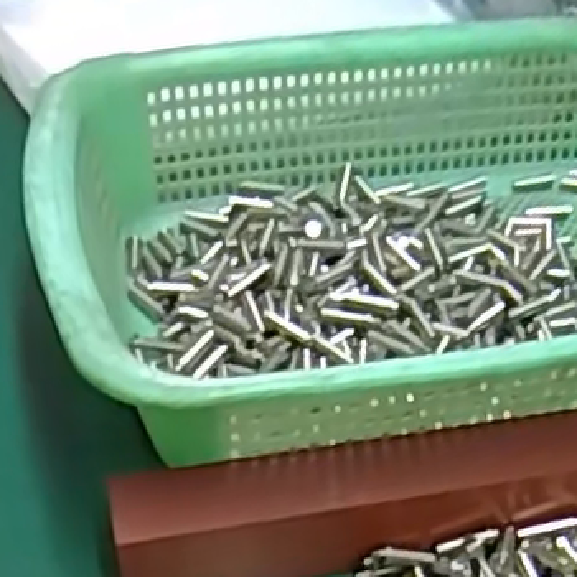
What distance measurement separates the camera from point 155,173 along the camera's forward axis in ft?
1.54

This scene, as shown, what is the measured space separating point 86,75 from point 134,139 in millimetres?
33

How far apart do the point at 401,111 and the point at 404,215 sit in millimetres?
51

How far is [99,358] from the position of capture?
29.6cm

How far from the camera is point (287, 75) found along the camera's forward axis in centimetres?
46.8

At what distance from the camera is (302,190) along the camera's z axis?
1.610 ft

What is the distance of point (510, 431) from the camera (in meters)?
0.34

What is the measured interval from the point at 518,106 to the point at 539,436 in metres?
0.21

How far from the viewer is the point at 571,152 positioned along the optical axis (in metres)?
0.51

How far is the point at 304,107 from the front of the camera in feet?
1.56

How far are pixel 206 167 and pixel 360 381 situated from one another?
0.21 metres

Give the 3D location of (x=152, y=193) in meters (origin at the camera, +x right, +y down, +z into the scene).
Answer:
(-0.060, -0.041, 0.472)

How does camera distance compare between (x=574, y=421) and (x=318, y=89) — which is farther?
(x=318, y=89)

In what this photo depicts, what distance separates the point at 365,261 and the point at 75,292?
136 mm

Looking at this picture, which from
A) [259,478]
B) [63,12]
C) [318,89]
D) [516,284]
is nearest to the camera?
[259,478]

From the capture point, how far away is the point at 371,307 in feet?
1.27

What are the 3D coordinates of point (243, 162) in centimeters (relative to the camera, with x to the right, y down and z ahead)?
(-2.0, -5.6, 48.1)

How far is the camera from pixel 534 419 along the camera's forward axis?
0.34 m

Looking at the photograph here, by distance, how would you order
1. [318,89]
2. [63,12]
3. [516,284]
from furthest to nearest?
1. [63,12]
2. [318,89]
3. [516,284]

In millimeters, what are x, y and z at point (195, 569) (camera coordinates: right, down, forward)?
(-29, 87, 313)

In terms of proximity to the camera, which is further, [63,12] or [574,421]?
[63,12]

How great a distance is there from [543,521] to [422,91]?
22.4cm

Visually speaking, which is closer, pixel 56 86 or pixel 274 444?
pixel 274 444
